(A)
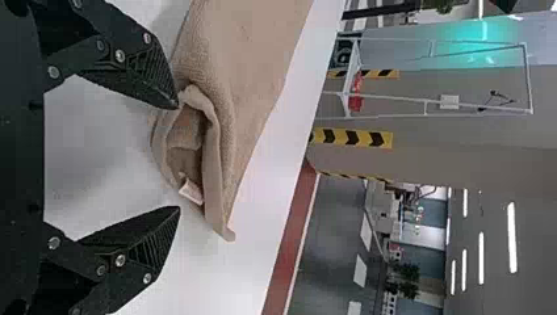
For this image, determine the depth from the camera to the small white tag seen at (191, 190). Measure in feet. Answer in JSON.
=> {"estimate_ft": 0.8}
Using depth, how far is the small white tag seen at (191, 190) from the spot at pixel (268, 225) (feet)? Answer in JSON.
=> {"estimate_ft": 0.6}
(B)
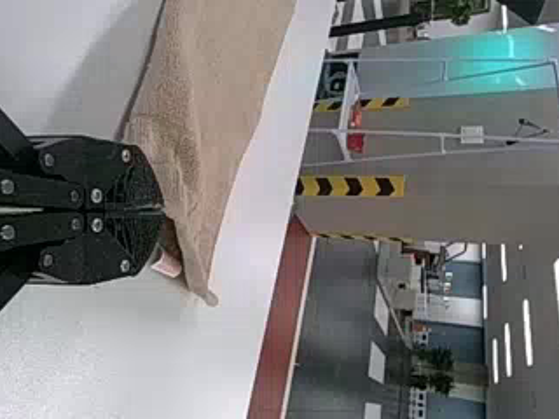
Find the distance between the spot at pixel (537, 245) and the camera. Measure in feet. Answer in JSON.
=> {"estimate_ft": 8.0}
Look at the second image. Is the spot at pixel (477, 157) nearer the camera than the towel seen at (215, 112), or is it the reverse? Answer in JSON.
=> {"estimate": "towel seen at (215, 112)"}
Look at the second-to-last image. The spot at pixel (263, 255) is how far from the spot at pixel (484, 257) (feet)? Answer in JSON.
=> {"estimate_ft": 27.7}
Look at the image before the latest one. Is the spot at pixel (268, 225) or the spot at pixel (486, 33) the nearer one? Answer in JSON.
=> {"estimate": "spot at pixel (268, 225)"}
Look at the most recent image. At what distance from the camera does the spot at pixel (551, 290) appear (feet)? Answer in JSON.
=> {"estimate_ft": 19.4}
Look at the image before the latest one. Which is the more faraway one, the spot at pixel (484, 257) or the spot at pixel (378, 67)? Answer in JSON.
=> {"estimate": "spot at pixel (484, 257)"}
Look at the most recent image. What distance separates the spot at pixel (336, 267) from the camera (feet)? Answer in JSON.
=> {"estimate_ft": 13.0}
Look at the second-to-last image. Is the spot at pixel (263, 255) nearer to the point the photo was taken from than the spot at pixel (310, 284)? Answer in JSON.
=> {"estimate": true}
